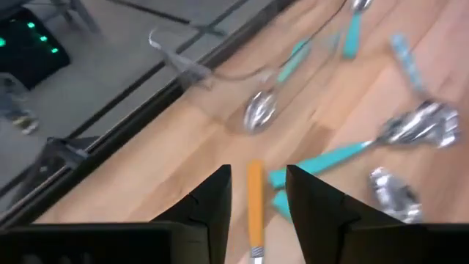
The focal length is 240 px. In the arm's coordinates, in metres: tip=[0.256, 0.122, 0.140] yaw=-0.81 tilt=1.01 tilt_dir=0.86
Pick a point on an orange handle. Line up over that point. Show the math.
Orange handle: pixel (254, 168)
Spot straight below the gripper: (272, 249)
Offset right in the picture ≈ -0.013 m
Offset up in the picture ≈ 0.088 m
Picture right, in the arm's axes = (cos(yaw), sin(yaw)) = (cos(-0.81), sin(-0.81)) = (0.689, -0.724)
Picture up, in the arm's axes = (-sin(yaw), cos(yaw)) = (0.724, 0.689)
Move = offset right * picture right + offset up * picture up = -0.013 * (0.689, -0.724) + 0.088 * (0.724, 0.689) = (0.055, 0.070) m
Target = tip + move = (0.256, 0.122) + (0.055, 0.070) = (0.311, 0.192) m
Distance to move = sqrt(0.055^2 + 0.070^2) = 0.089 m
Already lined up (within 0.02 m)? 0.089 >= 0.02, so no
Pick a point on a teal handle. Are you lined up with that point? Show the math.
Teal handle: pixel (313, 165)
Spot straight below the gripper: (272, 249)
Offset right in the picture ≈ 0.053 m
Offset up in the picture ≈ 0.083 m
Picture right, in the arm's axes = (cos(yaw), sin(yaw)) = (cos(-0.81), sin(-0.81)) = (0.689, -0.724)
Picture up, in the arm's axes = (-sin(yaw), cos(yaw)) = (0.724, 0.689)
Move = offset right * picture right + offset up * picture up = 0.053 * (0.689, -0.724) + 0.083 * (0.724, 0.689) = (0.097, 0.019) m
Target = tip + move = (0.256, 0.122) + (0.097, 0.019) = (0.353, 0.141) m
Distance to move = sqrt(0.097^2 + 0.019^2) = 0.099 m
Lined up (within 0.02 m)? 0.099 >= 0.02, so no
